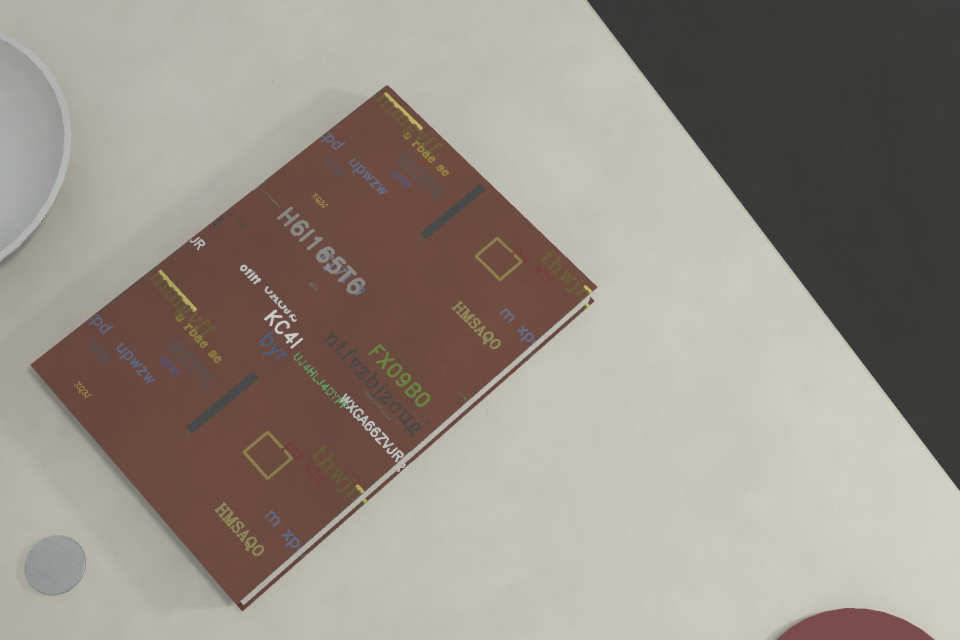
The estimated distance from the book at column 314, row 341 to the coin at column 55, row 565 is 139 millimetres.
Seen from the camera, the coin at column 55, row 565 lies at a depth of 567 millimetres.
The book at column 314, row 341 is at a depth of 588 millimetres.
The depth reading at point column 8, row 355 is 603 millimetres.
